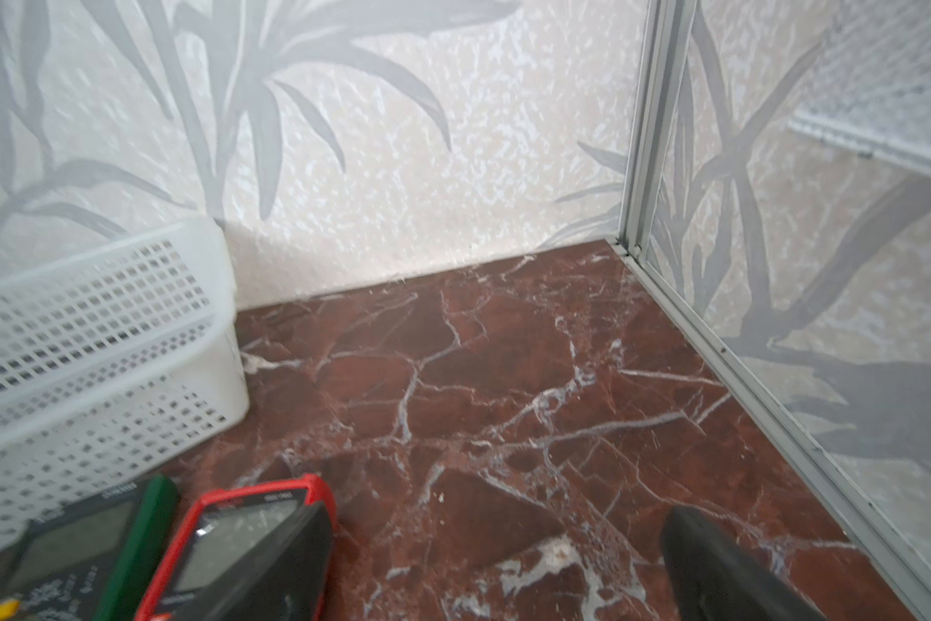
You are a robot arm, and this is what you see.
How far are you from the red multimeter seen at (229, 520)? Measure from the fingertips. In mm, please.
The fingertips are 212 mm from the red multimeter seen at (229, 520).
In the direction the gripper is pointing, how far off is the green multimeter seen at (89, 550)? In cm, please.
Close to 7.9 cm.
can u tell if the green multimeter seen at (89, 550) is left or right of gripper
For the green multimeter seen at (89, 550), it's left.
